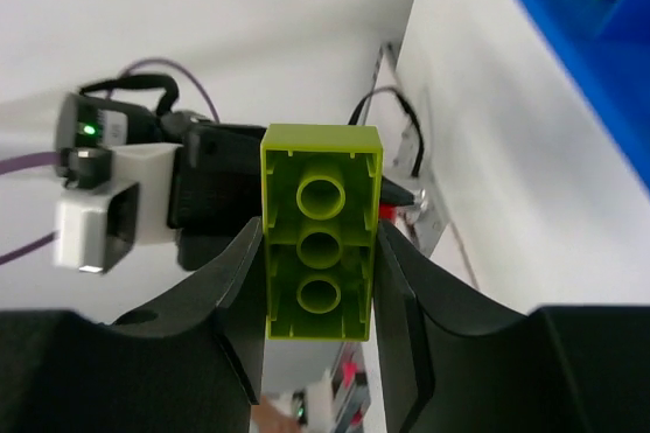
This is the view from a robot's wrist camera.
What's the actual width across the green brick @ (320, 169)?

Probably around 3.1 cm.

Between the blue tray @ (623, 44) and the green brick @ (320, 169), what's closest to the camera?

Looks like the green brick.

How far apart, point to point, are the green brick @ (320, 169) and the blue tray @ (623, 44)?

Roughly 23.0 cm.

